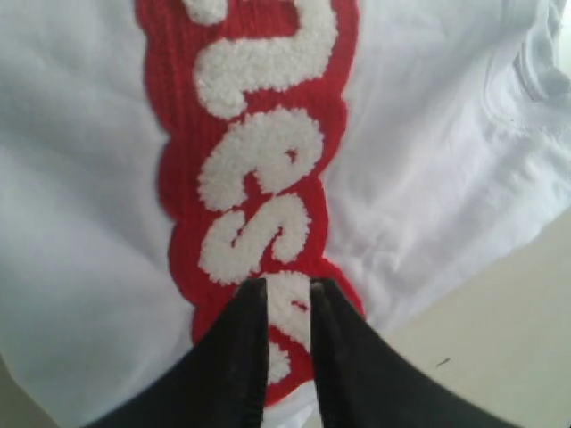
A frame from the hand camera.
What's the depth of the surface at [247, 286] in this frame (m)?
0.109m
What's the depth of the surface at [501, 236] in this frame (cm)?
25.8cm
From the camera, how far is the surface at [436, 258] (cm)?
23.0cm
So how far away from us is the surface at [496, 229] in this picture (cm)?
25.5cm
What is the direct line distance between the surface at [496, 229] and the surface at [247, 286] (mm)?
196mm
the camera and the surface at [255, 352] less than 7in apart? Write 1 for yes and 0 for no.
1
